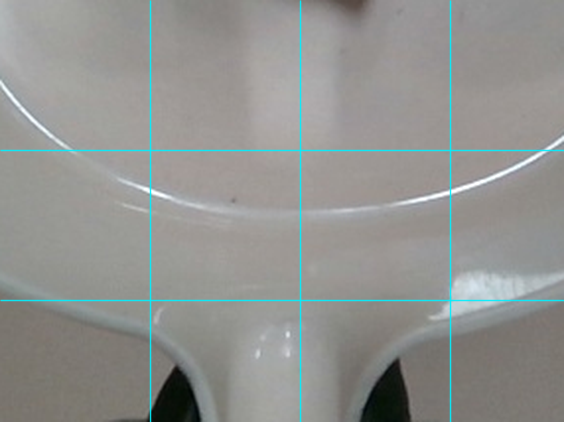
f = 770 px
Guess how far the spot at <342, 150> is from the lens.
~19.5 cm
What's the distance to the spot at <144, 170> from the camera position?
~19.7 cm
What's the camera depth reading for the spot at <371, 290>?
~16.1 cm
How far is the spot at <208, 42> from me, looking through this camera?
~19.8 cm
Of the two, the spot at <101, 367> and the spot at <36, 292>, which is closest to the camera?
the spot at <36, 292>
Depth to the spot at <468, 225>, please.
~17.6 cm
